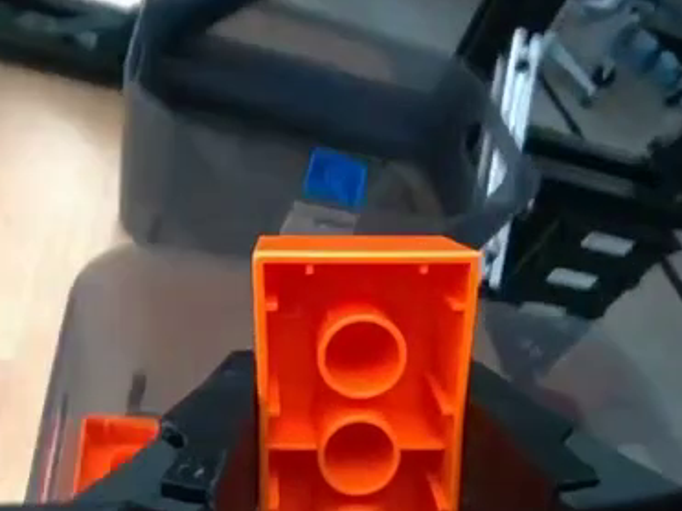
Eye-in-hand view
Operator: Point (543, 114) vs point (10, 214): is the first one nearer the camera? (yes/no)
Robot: No
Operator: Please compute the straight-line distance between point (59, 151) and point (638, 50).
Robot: 382.1 cm
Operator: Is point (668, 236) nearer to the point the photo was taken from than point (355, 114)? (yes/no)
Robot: No
